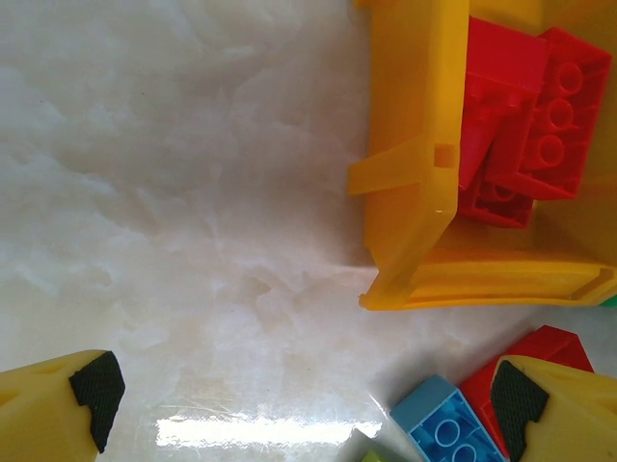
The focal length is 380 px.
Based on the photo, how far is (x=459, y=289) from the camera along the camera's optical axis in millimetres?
155

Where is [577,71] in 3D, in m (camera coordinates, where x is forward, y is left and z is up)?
(0.153, -0.112, 0.066)

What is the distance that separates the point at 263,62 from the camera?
0.174 m

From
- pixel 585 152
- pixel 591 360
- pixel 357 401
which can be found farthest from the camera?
pixel 591 360

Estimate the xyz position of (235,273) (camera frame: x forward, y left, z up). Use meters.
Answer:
(0.173, 0.030, -0.018)

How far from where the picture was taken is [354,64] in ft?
0.604

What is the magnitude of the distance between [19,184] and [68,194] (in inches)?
0.74

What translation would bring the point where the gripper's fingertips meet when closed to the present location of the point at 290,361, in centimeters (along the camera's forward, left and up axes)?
(8.6, 0.6, -2.6)

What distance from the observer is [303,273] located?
180mm

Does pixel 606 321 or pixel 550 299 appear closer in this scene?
pixel 550 299

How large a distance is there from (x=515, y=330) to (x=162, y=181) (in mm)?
199

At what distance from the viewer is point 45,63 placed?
155 mm

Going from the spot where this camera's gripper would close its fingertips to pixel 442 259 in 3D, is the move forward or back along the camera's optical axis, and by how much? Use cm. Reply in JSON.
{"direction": "forward", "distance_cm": 5.6}

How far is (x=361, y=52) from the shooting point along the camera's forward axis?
0.185m

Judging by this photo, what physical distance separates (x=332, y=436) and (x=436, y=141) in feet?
0.491

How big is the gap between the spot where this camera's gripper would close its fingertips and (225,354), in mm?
90

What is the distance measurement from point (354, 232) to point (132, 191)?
0.103 meters

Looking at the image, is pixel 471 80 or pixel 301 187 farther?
pixel 301 187

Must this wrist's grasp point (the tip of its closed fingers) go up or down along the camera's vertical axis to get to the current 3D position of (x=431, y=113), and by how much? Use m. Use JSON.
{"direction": "up", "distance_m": 0.069}

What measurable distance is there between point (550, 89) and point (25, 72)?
21.4 centimetres

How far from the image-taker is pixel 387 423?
0.629 ft

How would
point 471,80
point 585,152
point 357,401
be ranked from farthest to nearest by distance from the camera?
point 357,401 > point 585,152 > point 471,80

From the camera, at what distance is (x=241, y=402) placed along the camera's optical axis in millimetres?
175

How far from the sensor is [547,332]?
20.1 centimetres

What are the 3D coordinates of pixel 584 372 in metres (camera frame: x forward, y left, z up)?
(0.079, -0.060, -0.029)

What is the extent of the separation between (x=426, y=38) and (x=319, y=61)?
0.068m

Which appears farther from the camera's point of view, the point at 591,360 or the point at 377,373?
the point at 591,360
